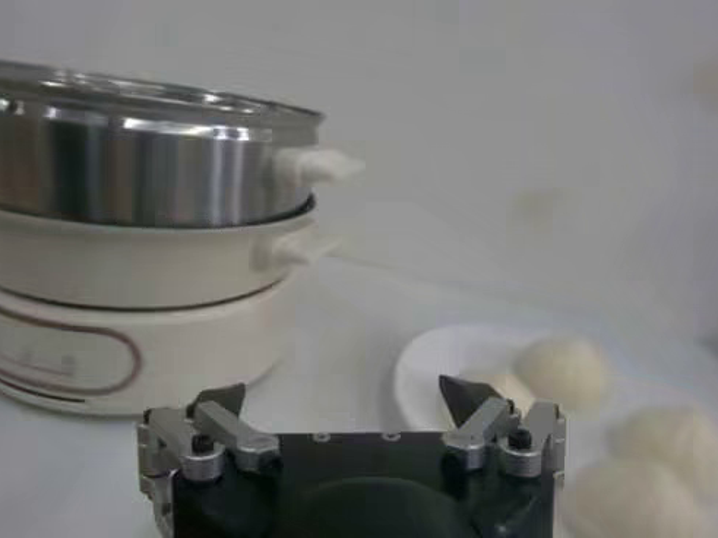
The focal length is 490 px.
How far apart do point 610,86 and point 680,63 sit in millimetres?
69

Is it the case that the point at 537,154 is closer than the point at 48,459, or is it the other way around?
the point at 48,459

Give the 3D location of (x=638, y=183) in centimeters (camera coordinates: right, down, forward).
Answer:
(33.2, -10.2, 60.3)

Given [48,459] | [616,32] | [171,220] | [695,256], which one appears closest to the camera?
[171,220]

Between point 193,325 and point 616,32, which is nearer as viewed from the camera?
point 193,325

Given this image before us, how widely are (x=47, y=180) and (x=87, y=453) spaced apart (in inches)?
6.80

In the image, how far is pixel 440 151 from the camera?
0.62 m

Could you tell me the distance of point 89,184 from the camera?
0.22 m

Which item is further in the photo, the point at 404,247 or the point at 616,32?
the point at 404,247

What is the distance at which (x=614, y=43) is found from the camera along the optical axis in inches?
21.75

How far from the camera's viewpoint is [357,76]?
600mm

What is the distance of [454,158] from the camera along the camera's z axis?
0.62 meters

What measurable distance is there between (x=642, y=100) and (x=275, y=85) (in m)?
0.43

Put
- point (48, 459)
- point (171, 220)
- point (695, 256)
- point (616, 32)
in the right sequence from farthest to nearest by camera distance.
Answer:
point (695, 256)
point (616, 32)
point (48, 459)
point (171, 220)

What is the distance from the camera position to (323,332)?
1.572 feet

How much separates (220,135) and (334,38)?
412mm

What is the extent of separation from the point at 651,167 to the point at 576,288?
6.76 inches

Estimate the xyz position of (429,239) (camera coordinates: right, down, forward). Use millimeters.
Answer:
(93, -41, 667)

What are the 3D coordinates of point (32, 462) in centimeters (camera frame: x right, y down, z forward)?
(-19.4, 11.5, 27.1)

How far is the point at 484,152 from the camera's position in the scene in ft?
2.01

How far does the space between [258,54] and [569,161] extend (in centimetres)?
40.7

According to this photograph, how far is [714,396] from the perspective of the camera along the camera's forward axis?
0.54m

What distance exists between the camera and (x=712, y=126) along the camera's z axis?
0.57 metres
